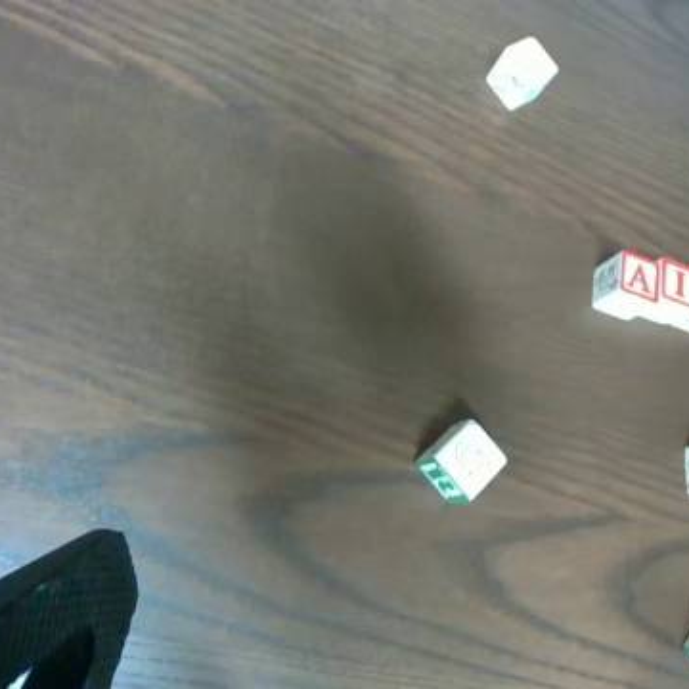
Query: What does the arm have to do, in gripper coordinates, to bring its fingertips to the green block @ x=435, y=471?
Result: right by 12 mm, down by 126 mm, forward by 187 mm
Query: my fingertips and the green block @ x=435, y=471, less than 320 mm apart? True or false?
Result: true
